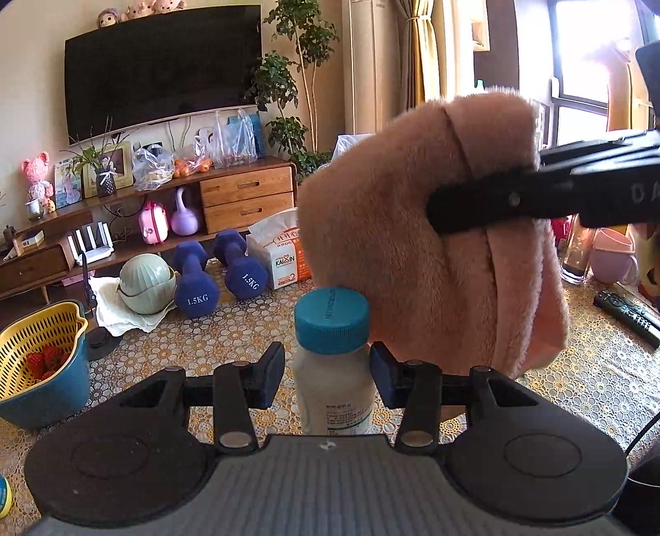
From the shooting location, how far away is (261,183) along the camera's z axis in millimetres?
1554

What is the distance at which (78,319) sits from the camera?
273mm

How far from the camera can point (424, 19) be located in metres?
1.176

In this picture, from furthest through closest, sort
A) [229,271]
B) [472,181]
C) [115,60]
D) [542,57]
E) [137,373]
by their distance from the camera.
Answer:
[542,57]
[115,60]
[229,271]
[137,373]
[472,181]

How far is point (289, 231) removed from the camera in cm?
46.8

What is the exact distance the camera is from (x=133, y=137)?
1390 millimetres

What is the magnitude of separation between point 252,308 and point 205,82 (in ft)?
5.202

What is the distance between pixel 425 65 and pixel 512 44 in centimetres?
119.9

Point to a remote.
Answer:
[627, 311]

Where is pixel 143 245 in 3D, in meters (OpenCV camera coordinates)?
(-0.993, -0.155, 1.458)

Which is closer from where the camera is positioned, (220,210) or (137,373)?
(137,373)

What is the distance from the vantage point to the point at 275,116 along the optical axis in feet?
5.317

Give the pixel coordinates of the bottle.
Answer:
(334, 371)

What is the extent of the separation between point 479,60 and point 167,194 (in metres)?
2.501

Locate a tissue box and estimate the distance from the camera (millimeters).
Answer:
(283, 256), 444 millimeters

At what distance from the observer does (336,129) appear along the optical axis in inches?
68.90

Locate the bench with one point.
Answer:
[586, 384]

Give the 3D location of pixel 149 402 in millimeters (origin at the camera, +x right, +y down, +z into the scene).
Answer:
(-52, 38, 75)

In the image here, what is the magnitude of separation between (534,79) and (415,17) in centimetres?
142.2

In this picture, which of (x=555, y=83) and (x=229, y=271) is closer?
(x=229, y=271)

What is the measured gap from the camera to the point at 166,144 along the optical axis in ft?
4.987
